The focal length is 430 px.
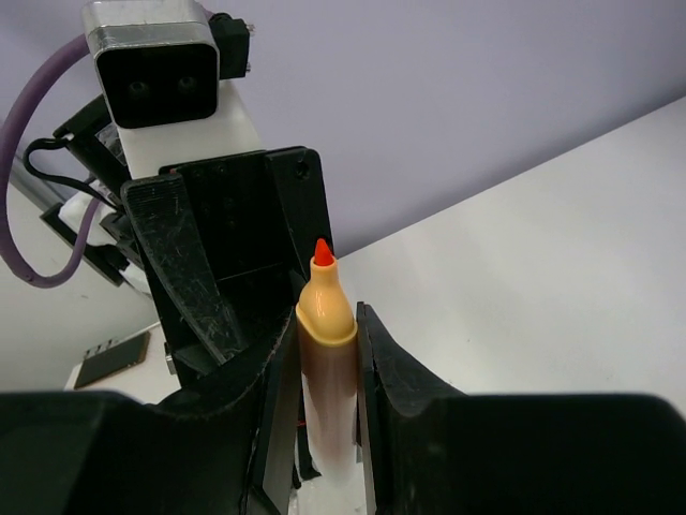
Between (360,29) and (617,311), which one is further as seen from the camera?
(360,29)

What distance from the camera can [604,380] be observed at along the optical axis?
16.75 inches

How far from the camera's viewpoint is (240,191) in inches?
7.29

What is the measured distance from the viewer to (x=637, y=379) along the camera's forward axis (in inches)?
16.26

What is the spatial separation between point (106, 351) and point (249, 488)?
0.943 metres

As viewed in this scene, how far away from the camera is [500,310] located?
53.6 cm

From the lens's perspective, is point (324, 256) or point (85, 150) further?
point (85, 150)

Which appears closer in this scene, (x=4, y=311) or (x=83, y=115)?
(x=83, y=115)

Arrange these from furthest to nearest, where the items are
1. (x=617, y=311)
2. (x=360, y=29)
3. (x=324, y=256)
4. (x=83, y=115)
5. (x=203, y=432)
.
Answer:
(x=360, y=29), (x=617, y=311), (x=83, y=115), (x=324, y=256), (x=203, y=432)

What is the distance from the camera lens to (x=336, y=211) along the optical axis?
735 millimetres

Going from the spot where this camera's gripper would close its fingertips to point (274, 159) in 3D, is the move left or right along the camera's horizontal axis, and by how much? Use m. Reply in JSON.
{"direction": "left", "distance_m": 0.024}

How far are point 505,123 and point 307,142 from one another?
31.6cm

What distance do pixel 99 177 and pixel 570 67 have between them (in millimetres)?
664

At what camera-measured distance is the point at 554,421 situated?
3.2 centimetres

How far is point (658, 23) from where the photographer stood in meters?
0.605

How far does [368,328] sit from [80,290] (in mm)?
873

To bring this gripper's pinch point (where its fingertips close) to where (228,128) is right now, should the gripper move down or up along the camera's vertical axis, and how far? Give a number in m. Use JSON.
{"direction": "up", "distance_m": 0.077}

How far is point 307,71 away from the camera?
0.587m

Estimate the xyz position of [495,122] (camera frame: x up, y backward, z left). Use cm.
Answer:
(21.8, -66.8, -23.9)

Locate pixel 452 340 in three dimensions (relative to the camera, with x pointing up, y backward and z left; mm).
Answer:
(-101, -536, -136)

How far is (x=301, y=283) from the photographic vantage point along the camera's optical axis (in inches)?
7.29

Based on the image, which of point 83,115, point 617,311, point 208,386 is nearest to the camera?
point 208,386

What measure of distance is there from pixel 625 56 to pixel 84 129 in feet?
2.402

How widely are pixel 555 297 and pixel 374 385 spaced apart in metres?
0.496

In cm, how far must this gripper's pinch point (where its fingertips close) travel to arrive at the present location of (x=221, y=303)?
4.5

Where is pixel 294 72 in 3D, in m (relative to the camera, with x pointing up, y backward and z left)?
(0.261, -0.585, 0.071)

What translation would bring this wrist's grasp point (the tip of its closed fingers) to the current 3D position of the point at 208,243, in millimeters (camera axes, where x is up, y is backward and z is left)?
(27, -36, 54)
